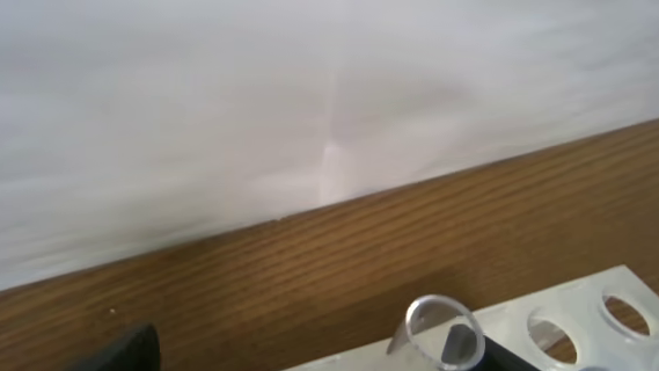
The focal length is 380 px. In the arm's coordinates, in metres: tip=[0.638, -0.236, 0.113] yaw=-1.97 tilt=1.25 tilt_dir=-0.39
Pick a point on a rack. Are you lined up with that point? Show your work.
Rack: pixel (586, 337)
Spot straight below the gripper: below the image
Offset right in the image ≈ 0.163 m
Offset up in the image ≈ 0.063 m
Image right, in the arm's axes = (cos(yaw), sin(yaw)) = (cos(-1.97), sin(-1.97)) = (-0.389, -0.921)
Image up, in the arm's axes = (-sin(yaw), cos(yaw)) = (0.921, -0.389)
Move = offset right · image right + offset up · image up = 0.163 · (-0.389, -0.921) + 0.063 · (0.921, -0.389) = (-0.005, -0.175) m
Goal = tip + move = (0.638, -0.236) + (-0.005, -0.175) = (0.633, -0.411) m
Distance to move = √((-0.005)² + (-0.175)²) = 0.175 m
Lined up (within 0.02 m)? 0.175 ≥ 0.02, so no
